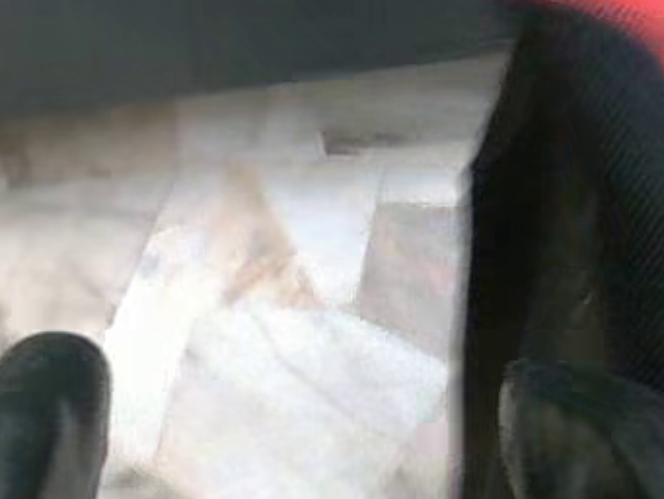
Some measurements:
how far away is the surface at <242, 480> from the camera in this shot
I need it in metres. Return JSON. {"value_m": 0.909}
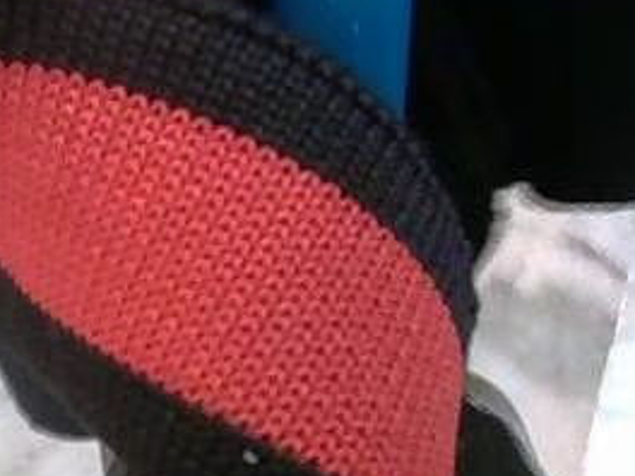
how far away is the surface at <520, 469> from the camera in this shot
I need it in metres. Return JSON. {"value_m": 0.075}
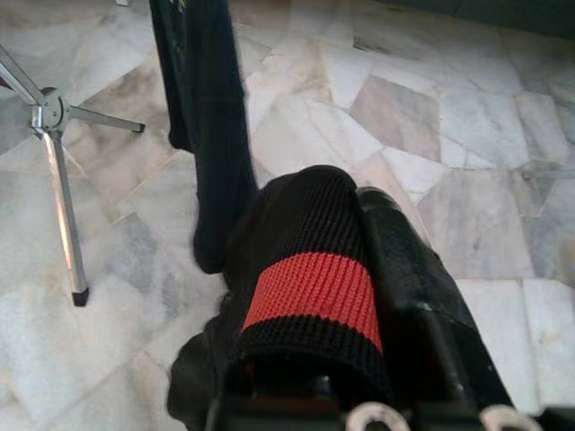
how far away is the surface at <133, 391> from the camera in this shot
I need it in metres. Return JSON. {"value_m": 0.703}
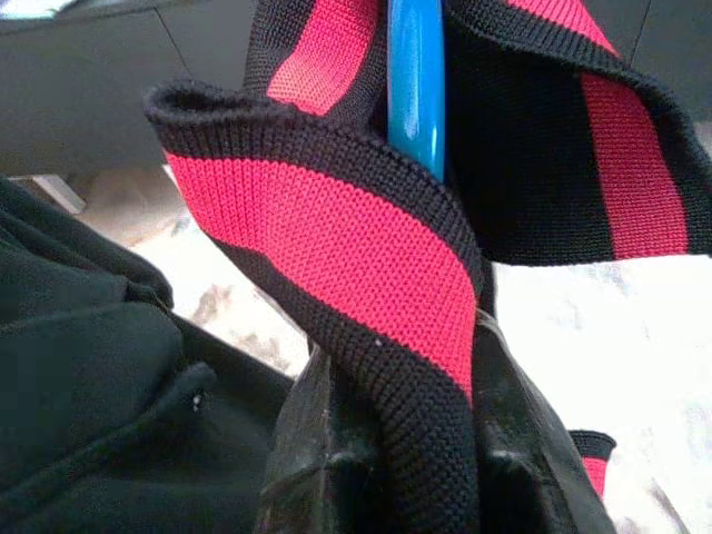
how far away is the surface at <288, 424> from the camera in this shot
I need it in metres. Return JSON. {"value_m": 0.066}
